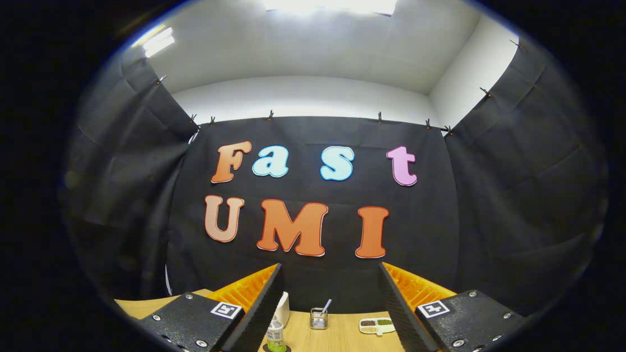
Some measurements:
- the surface at x=208, y=244 depth estimate: 0.900 m.
- the white cup at x=283, y=309 depth: 0.515 m.
- sensor-to-surface at x=426, y=257 distance: 0.703 m.
- distance the surface at x=250, y=264 to the white cup at x=283, y=309: 0.363 m.
- the surface at x=411, y=89 camera range: 2.113 m.
